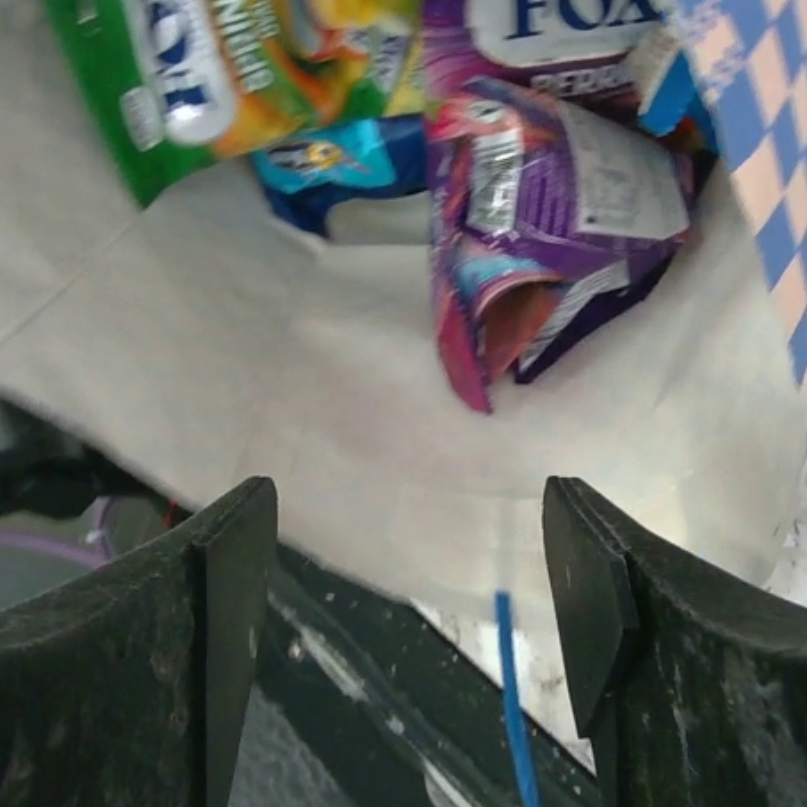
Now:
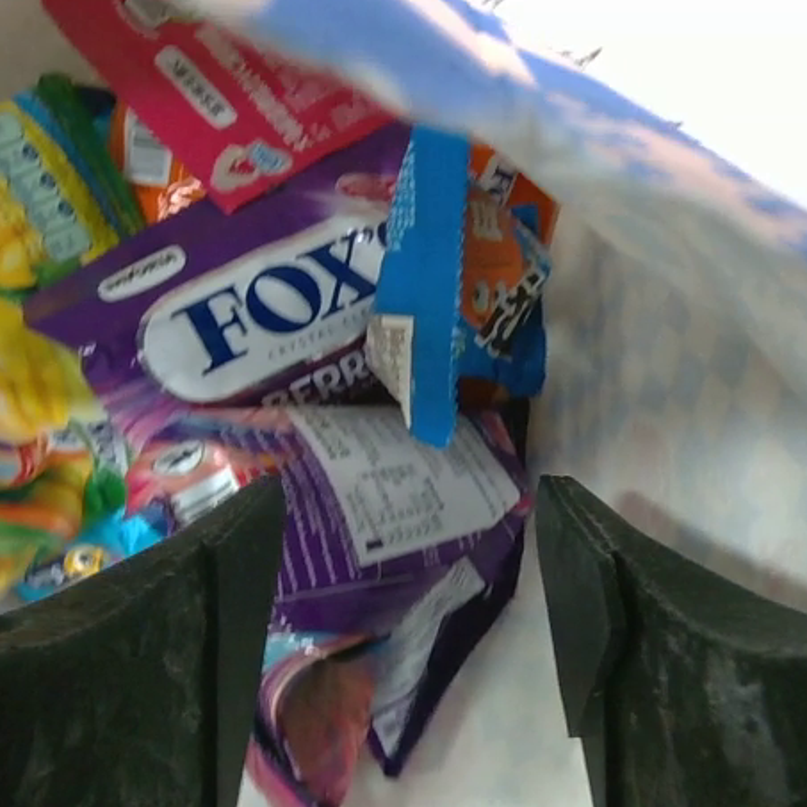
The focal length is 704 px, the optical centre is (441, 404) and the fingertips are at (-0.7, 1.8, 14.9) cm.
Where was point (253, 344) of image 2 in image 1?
[548, 29]
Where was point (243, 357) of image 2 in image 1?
[537, 36]
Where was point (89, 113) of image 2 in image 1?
out of view
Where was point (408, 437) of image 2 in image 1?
[630, 153]
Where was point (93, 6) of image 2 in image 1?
out of view
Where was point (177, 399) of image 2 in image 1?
[478, 53]
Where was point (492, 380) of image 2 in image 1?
[698, 128]
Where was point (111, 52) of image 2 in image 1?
out of view
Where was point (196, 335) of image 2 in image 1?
[514, 5]
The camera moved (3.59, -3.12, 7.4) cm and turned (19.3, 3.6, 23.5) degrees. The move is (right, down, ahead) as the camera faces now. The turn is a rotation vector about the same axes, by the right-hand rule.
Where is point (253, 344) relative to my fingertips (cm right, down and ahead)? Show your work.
Match in image 1: (548, 29)
Lens distortion: small
With the camera's turn undone = (548, 29) rotated by (-19.3, -3.6, -23.5) degrees = (399, 289)
Parallax in x = 399 − 253 = 146 px
Pixels from centre = 399 − 441 = -42 px
Depth = (focal length × move right − pixels from centre × move ahead) / parallax = (704 × 3.59 − (-42) × 7.4) / 146 = (2527.36 − (-310.8)) / 146 = 2838.16 / 146 = 19.4 cm
Right of the camera = (x − centre x) × depth / focal length = (253 − 441) × 19.4 / 704 = -5.2 cm
Down from the camera = (y − centre y) × depth / focal length = (344 − 404) × 19.4 / 704 = -1.7 cm
From the fingertips = (right, down, depth) − fingertips = (-5.2, -1.7, 19.4) − (-0.7, 1.8, 14.9) = (-4.5, -3.5, 4.5) cm
If I closed now, would that point be between the fingertips? no
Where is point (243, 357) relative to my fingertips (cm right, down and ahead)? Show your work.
Match in image 1: (537, 36)
Lens distortion: small
With the camera's turn undone = (537, 36) rotated by (-19.3, -3.6, -23.5) degrees = (392, 298)
Parallax in x = 392 − 243 = 149 px
Pixels from centre = 392 − 441 = -49 px
Depth = (focal length × move right − pixels from centre × move ahead) / parallax = (704 × 3.59 − (-49) × 7.4) / 149 = (2527.36 − (-362.6)) / 149 = 2889.96 / 149 = 19.4 cm
Right of the camera = (x − centre x) × depth / focal length = (243 − 441) × 19.4 / 704 = -5.5 cm
Down from the camera = (y − centre y) × depth / focal length = (357 − 404) × 19.4 / 704 = -1.3 cm
From the fingertips = (right, down, depth) − fingertips = (-5.5, -1.3, 19.4) − (-0.7, 1.8, 14.9) = (-4.8, -3.1, 4.5) cm
If I closed now, would that point be between the fingertips? no
